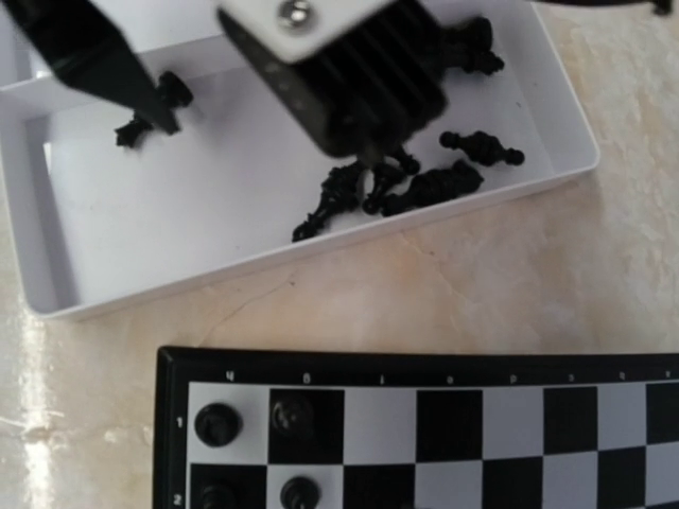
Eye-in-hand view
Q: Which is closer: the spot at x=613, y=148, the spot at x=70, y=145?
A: The spot at x=70, y=145
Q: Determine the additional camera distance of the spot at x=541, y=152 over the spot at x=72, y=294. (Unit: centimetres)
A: 5.5 cm
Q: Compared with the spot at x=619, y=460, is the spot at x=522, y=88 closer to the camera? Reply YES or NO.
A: NO
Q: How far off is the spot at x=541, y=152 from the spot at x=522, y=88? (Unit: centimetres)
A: 3.7 cm
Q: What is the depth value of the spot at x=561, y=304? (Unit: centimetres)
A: 26.9 cm
